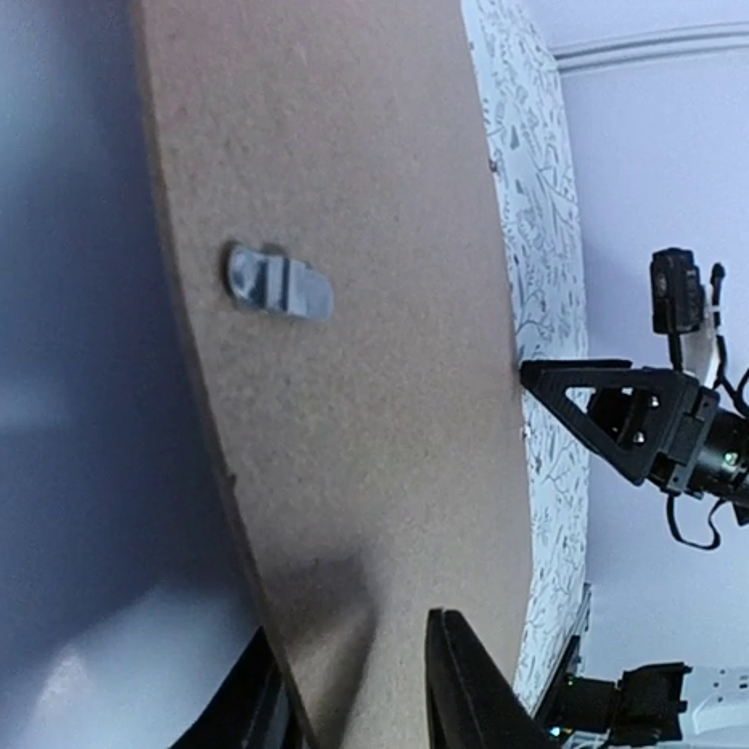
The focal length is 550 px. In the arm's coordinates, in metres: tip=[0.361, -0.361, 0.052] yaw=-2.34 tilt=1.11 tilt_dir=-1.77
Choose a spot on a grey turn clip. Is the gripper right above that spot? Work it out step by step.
Grey turn clip: at (275, 283)
Going straight down, the gripper lands at: (348, 628)
Gap right in the picture ≈ -0.017 m
Gap up in the picture ≈ 0.063 m
Picture right, in the arm's axes = (cos(yaw), sin(yaw)) = (cos(-2.34), sin(-2.34)) = (-0.696, -0.718)
Picture up, in the arm's axes = (-sin(yaw), cos(yaw)) = (0.718, -0.696)
Move = gap right · picture right + gap up · picture up = -0.017 · (-0.696, -0.718) + 0.063 · (0.718, -0.696) = (0.057, -0.032) m
New position = tip + move = (0.361, -0.361) + (0.057, -0.032) = (0.418, -0.393) m
Distance to move = √(0.057² + (-0.032)²) = 0.065 m
Lined up (within 0.02 m)? 0.065 ≥ 0.02, so no
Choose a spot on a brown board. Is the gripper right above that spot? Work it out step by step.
Brown board: at (367, 89)
Going straight down, the gripper lands at: (348, 628)
Gap right in the picture ≈ 0.033 m
Gap up in the picture ≈ 0.128 m
Picture right, in the arm's axes = (cos(yaw), sin(yaw)) = (cos(-2.34), sin(-2.34)) = (-0.696, -0.718)
Picture up, in the arm's axes = (-sin(yaw), cos(yaw)) = (0.718, -0.696)
Move = gap right · picture right + gap up · picture up = 0.033 · (-0.696, -0.718) + 0.128 · (0.718, -0.696) = (0.069, -0.113) m
New position = tip + move = (0.361, -0.361) + (0.069, -0.113) = (0.430, -0.474) m
Distance to move = √(0.069² + (-0.113)²) = 0.132 m
Lined up (within 0.02 m)? 0.132 ≥ 0.02, so no
